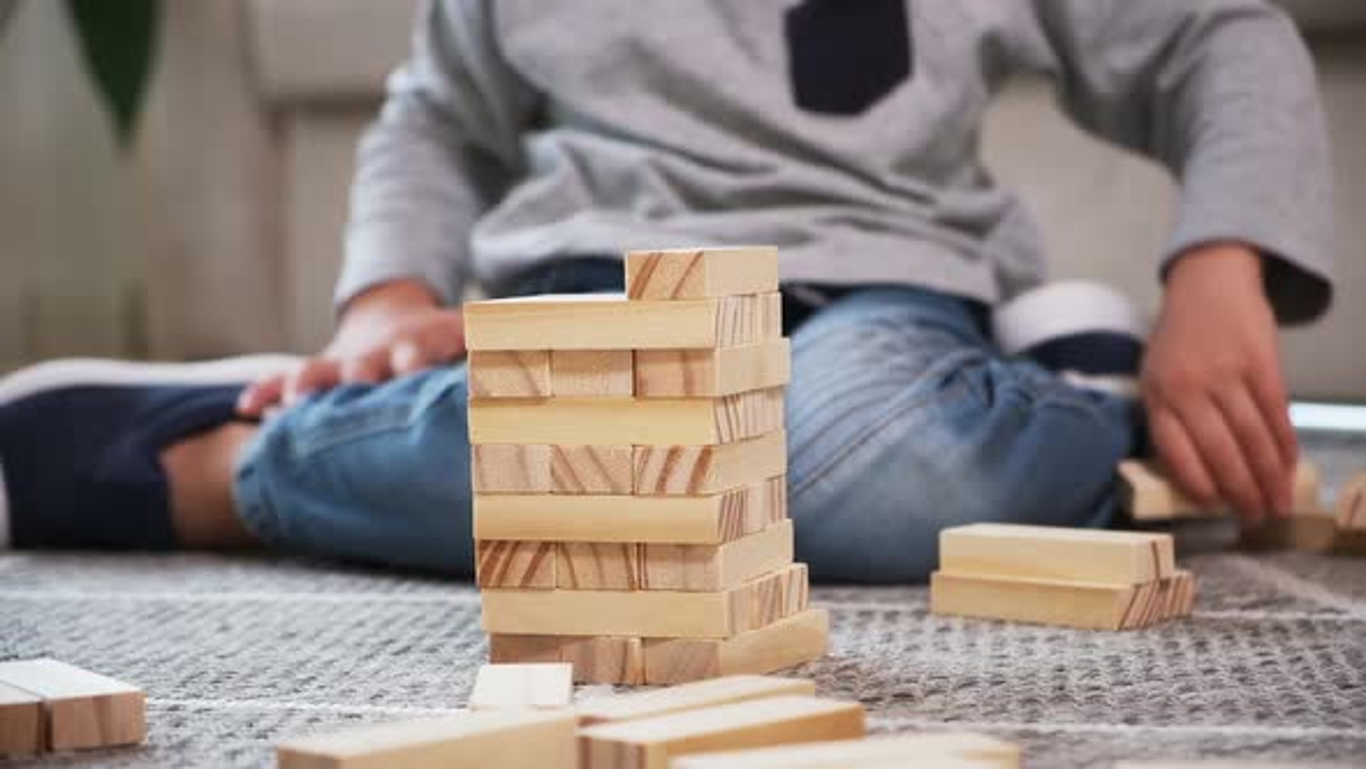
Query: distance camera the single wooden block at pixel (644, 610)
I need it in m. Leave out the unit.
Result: 0.890
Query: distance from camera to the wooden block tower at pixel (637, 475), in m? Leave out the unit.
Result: 0.882
